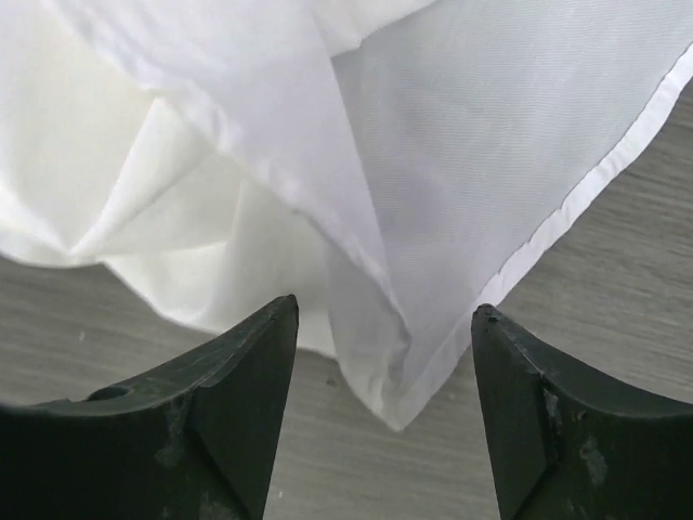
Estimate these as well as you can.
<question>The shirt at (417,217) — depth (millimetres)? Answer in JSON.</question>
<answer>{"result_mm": 160}</answer>
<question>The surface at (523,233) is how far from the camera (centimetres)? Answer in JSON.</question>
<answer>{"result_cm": 15.9}</answer>
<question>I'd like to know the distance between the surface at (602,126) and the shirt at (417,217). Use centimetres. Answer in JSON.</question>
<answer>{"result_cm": 7.0}</answer>
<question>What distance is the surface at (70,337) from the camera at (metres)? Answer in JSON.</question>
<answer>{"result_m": 0.183}</answer>
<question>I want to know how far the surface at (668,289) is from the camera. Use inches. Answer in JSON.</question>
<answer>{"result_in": 6.3}</answer>
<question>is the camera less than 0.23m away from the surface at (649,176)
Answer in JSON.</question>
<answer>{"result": true}</answer>
